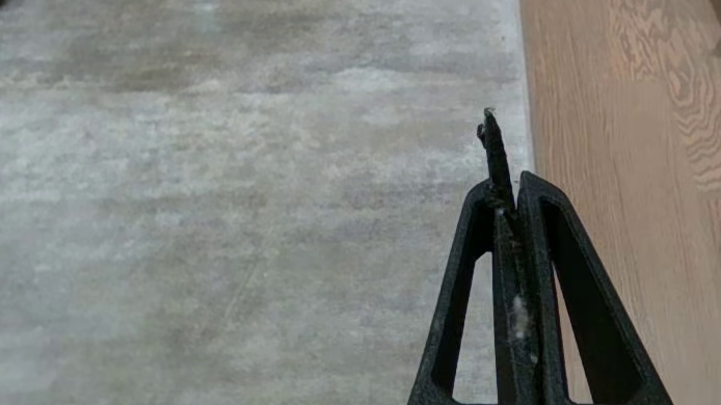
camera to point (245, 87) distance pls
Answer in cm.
138.9 centimetres.
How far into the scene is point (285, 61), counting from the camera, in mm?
1433 millimetres.
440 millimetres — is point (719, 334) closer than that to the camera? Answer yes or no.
No.
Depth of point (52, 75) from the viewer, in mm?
1504 millimetres.
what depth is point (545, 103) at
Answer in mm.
1247 millimetres.
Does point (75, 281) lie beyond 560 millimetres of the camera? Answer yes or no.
Yes.
